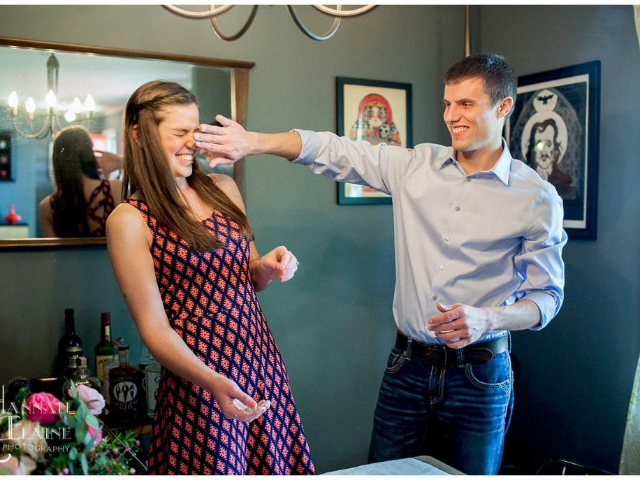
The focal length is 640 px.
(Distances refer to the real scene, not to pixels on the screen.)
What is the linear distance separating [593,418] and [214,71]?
2.19 metres

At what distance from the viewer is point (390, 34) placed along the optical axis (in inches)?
121

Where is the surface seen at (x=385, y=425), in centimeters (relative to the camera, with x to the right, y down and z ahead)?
(20, 58, 200)

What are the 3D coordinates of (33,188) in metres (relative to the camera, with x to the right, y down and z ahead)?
(-1.05, -0.19, 2.34)

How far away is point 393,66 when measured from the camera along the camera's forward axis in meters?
3.10

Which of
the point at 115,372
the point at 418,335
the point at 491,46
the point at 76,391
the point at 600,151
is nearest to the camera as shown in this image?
the point at 76,391

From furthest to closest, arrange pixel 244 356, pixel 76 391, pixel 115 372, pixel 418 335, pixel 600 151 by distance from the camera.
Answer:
pixel 600 151, pixel 115 372, pixel 418 335, pixel 244 356, pixel 76 391

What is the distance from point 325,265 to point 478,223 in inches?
44.8

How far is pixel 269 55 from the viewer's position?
2790 millimetres

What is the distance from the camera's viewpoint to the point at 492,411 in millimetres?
1906

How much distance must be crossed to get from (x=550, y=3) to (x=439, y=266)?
5.35ft

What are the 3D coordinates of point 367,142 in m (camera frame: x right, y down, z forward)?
(0.16, -0.33, 2.14)

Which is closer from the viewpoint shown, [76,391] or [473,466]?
[76,391]

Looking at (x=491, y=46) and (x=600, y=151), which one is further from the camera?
(x=491, y=46)

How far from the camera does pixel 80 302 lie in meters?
2.45

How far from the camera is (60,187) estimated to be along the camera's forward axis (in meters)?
2.38

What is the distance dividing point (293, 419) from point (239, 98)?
147 cm

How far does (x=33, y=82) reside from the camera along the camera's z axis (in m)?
2.31

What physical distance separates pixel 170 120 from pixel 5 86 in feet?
3.17

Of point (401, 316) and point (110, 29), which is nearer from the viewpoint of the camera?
point (401, 316)

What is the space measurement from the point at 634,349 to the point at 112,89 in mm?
2328

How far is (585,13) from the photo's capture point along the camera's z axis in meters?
2.77

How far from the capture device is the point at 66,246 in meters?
2.42
